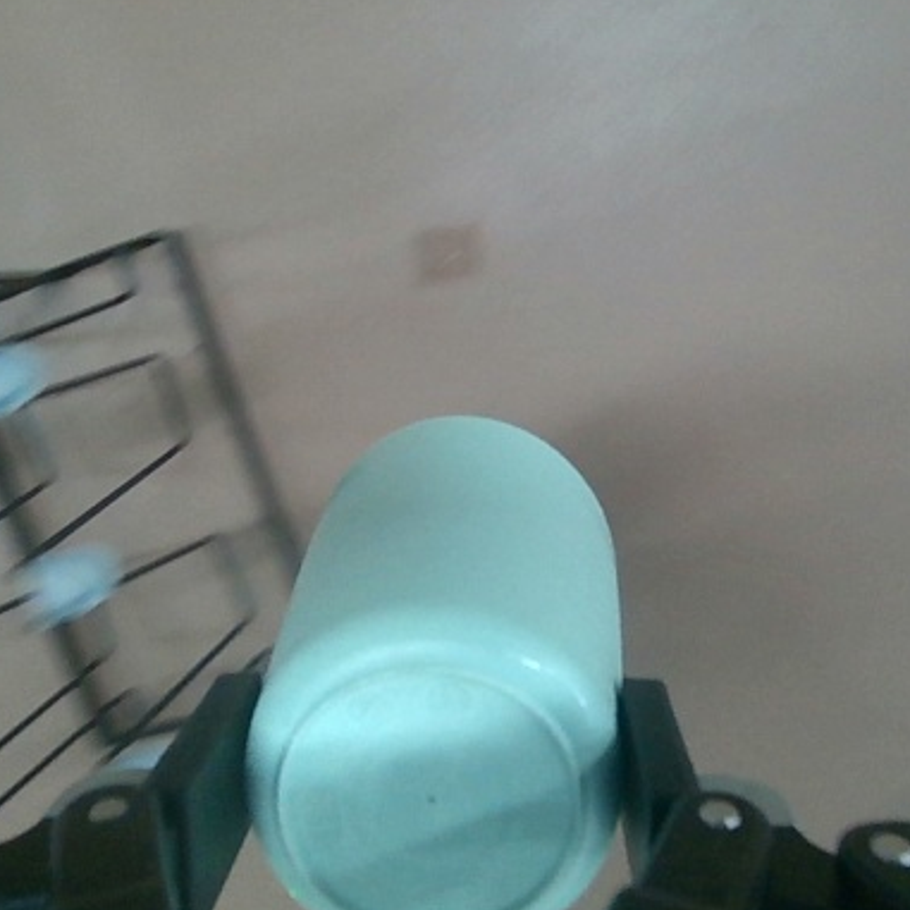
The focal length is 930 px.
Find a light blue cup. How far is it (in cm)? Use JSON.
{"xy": [435, 722], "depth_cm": 12.8}
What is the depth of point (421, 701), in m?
0.13
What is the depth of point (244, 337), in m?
0.42
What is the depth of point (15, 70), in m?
0.41
